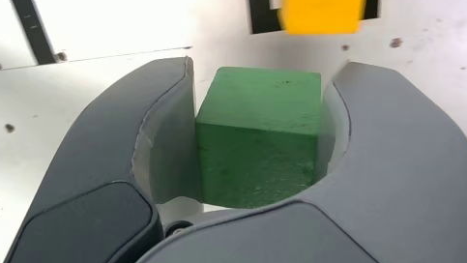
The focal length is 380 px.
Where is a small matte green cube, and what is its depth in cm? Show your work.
Position in the image: (259, 114)
Edges: (197, 135), (316, 142)
Span in pixels = sqrt((316 - 197)^2 + (142 - 135)^2) = 119 px
True span ≈ 3.7 cm
Distance = focal length * true span / span in pixels = 380 * 3.7 / 119 = 11.8 cm
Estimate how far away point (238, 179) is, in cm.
12.6
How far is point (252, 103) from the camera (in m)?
0.13
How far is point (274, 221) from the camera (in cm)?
6.1
